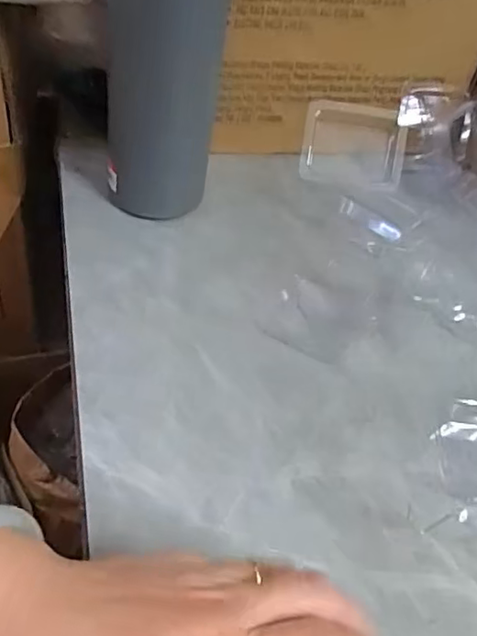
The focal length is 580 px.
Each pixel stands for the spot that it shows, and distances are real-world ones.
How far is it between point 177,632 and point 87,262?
28.2cm

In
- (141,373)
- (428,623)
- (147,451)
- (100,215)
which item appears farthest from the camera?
(100,215)

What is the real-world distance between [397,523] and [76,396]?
0.637 feet

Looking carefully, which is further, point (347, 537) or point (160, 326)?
point (160, 326)

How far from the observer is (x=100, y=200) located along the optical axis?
48.6cm

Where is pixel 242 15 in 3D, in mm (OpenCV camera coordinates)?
(3, -251, 475)

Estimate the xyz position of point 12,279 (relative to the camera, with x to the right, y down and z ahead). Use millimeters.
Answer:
(-276, -47, 689)

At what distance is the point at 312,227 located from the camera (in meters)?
0.510

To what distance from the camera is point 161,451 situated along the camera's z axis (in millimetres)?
335

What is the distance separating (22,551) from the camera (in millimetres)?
224

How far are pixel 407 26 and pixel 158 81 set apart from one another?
0.232 m

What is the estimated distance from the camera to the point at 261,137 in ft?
1.854

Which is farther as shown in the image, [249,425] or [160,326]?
[160,326]

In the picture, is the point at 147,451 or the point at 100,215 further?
the point at 100,215

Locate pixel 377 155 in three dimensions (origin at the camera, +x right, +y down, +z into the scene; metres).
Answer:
(0.136, -0.162, 0.589)

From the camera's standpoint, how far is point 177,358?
38.6 centimetres

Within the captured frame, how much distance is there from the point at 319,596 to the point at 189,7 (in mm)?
339

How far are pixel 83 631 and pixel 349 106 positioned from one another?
48.7 cm

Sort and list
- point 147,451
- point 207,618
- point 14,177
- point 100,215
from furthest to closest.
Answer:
point 14,177 → point 100,215 → point 147,451 → point 207,618

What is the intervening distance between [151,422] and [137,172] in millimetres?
247

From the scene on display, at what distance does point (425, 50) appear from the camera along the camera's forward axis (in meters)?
0.526

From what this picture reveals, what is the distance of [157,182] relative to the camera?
1.651ft

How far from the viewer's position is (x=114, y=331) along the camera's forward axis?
1.275 feet
